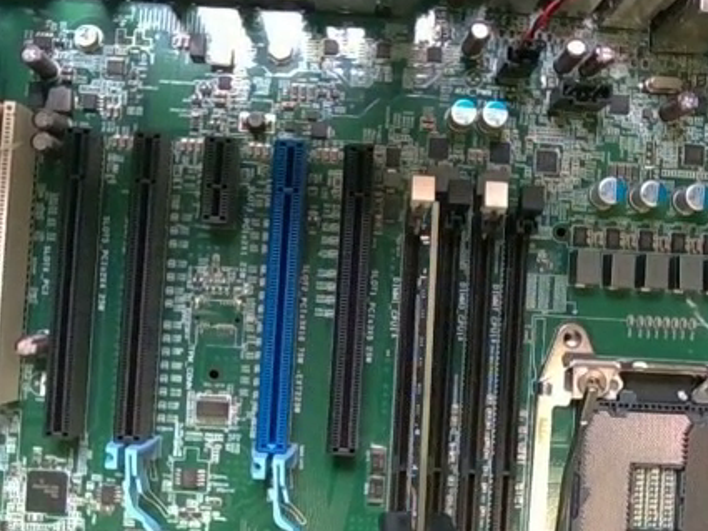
What distance separates the motherboard located at (219, 380) from the spot at (172, 277), in cm? Roughly is fine. Just the number. 3
How far off is the motherboard located at (219, 380) from whoever took this picture, in cm? Roughly is fine. Just the number. 20
What's the camera's distance to the spot at (355, 302), in cm? Roughly is fine. Just the number. 19
what depth is the spot at (677, 325) at
I need it in cm. Roughly is fine. Just the number. 20
Say how far the spot at (355, 302) is from the spot at (533, 197). I need it in cm. Roughly is fine. Just the number. 6
Say the depth of the spot at (2, 505). I need it in cm. Roughly is fine. Just the number. 19
From the viewpoint of this shot, is the spot at (172, 277) under 30 cm away? yes
